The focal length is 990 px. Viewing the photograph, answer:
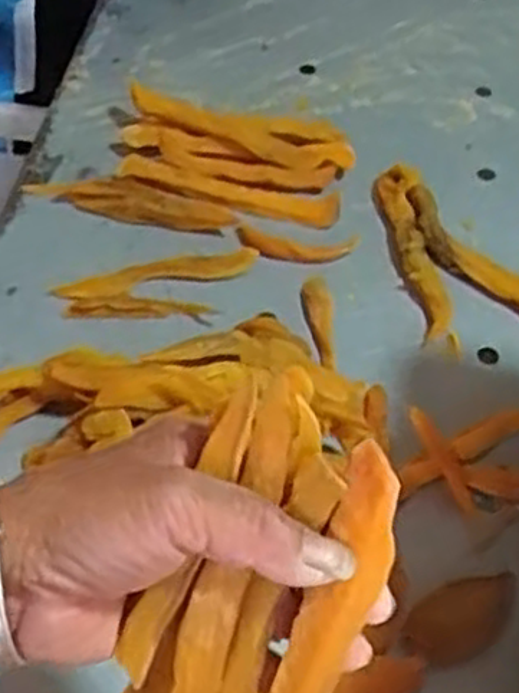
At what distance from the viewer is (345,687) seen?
0.506m

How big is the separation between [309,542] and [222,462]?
4.0cm

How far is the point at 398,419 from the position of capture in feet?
2.046

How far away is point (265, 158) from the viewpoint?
749 millimetres

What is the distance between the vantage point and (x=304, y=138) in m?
0.765

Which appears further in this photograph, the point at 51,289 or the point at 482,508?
the point at 51,289

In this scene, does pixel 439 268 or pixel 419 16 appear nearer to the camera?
pixel 439 268

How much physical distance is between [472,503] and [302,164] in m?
0.294

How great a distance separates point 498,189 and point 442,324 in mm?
168

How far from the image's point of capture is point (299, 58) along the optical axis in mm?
854

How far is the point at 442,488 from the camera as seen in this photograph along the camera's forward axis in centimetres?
59.3

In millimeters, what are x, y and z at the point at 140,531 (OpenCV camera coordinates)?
(-37, 58, 311)

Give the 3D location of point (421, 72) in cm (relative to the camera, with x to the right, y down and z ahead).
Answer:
(14.0, -23.6, 85.0)

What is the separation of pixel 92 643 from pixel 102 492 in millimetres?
56

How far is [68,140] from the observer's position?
77.7 centimetres

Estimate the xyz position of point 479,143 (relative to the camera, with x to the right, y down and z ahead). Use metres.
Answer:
(0.181, -0.167, 0.810)

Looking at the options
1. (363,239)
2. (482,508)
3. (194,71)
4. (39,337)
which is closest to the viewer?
(482,508)

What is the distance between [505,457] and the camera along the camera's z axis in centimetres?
61.1

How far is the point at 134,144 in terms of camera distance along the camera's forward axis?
0.752m

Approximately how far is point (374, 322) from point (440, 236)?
0.302ft

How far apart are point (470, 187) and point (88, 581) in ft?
1.799

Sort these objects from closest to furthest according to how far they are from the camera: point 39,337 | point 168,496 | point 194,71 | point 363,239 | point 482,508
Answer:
point 168,496 → point 482,508 → point 39,337 → point 363,239 → point 194,71

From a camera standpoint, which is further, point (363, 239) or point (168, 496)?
point (363, 239)
